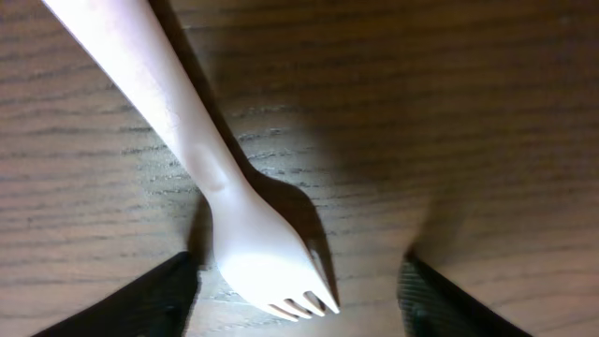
From the fingertips, how would one move along the gripper's axes to arrive at the white fork at <265, 262>?
left by 0.3 inches, then up by 0.5 inches, then back by 0.3 inches
